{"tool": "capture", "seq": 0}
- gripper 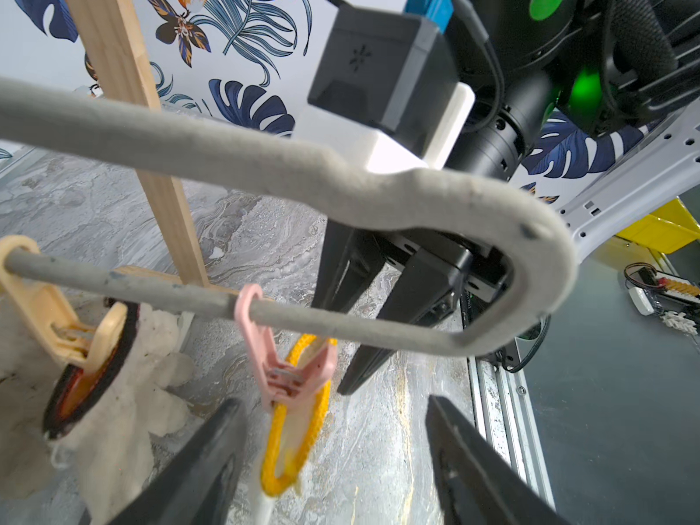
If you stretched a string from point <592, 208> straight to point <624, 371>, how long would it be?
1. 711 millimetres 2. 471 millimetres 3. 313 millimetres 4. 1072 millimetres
3. 313 millimetres
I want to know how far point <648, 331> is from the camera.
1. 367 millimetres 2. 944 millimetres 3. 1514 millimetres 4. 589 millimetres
4. 589 millimetres
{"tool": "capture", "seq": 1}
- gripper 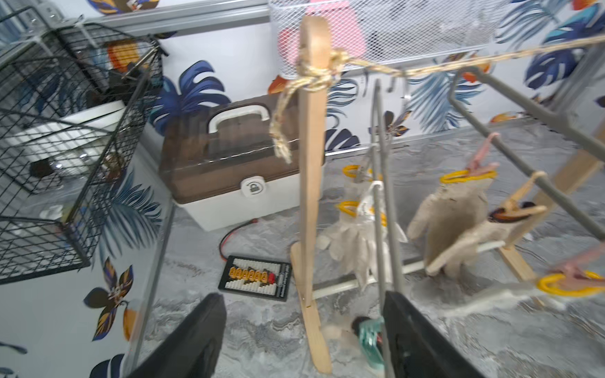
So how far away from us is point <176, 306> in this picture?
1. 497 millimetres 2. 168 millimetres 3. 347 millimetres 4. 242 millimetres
1. 497 millimetres
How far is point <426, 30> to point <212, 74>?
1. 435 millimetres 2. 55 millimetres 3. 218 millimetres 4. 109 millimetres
1. 435 millimetres
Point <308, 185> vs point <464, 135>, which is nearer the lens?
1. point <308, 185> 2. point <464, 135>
1. point <308, 185>
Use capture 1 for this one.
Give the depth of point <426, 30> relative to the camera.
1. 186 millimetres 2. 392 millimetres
2. 392 millimetres
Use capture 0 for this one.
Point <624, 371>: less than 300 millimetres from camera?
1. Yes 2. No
2. No
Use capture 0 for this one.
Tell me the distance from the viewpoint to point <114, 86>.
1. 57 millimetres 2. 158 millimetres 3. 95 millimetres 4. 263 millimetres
2. 158 millimetres
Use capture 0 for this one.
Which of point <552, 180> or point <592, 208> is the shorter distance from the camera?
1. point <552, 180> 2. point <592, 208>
2. point <592, 208>
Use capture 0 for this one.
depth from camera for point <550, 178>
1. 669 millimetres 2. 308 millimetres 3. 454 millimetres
1. 669 millimetres
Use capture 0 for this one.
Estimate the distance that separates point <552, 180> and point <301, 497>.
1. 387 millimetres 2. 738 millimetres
2. 738 millimetres
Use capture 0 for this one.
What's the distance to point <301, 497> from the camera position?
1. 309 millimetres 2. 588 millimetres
1. 309 millimetres
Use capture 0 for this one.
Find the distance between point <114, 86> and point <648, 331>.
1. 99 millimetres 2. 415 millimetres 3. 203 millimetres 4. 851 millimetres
4. 851 millimetres
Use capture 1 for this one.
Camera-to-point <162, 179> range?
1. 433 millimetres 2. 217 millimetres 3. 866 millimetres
1. 433 millimetres
